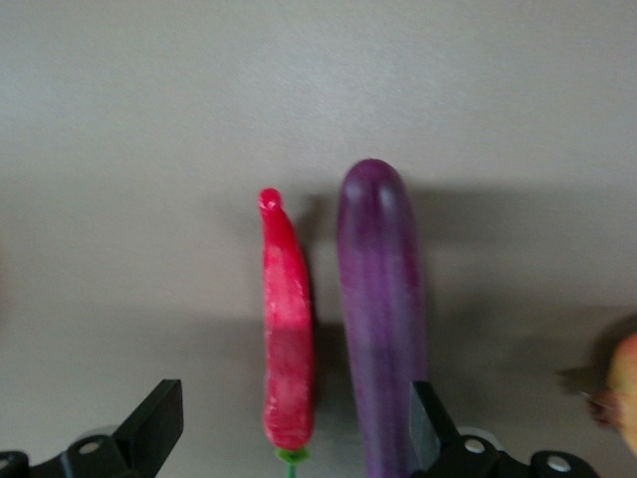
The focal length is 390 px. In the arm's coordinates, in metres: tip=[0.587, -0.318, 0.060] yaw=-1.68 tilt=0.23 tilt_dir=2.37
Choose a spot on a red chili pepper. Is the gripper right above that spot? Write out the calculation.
Red chili pepper: at (287, 340)
Spot straight below the gripper: (321, 316)
Gap right in the image ≈ -0.016 m
Gap up in the image ≈ -0.007 m
Image right, in the arm's axes = (cos(yaw), sin(yaw)) = (cos(-1.68), sin(-1.68)) = (-0.109, -0.994)
Image up, in the arm's axes = (-sin(yaw), cos(yaw)) = (0.994, -0.109)
Move = gap right × image right + gap up × image up = -0.016 × (-0.109, -0.994) + (-0.007) × (0.994, -0.109) = (-0.005, 0.017) m
Goal = tip + move = (0.587, -0.318) + (-0.005, 0.017) = (0.582, -0.301) m
Distance to move = √((-0.005)² + 0.017²) = 0.018 m
Lined up (within 0.02 m)? 0.018 < 0.02, so yes
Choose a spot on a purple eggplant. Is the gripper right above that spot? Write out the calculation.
Purple eggplant: at (383, 310)
Spot straight below the gripper: (321, 316)
Gap right in the image ≈ 0.037 m
Gap up in the image ≈ 0.023 m
Image right, in the arm's axes = (cos(yaw), sin(yaw)) = (cos(-1.68), sin(-1.68)) = (-0.109, -0.994)
Image up, in the arm's axes = (-sin(yaw), cos(yaw)) = (0.994, -0.109)
Move = gap right × image right + gap up × image up = 0.037 × (-0.109, -0.994) + 0.023 × (0.994, -0.109) = (0.019, -0.039) m
Goal = tip + move = (0.587, -0.318) + (0.019, -0.039) = (0.606, -0.357) m
Distance to move = √(0.019² + (-0.039)²) = 0.043 m
Lined up (within 0.02 m)? 0.043 ≥ 0.02, so no
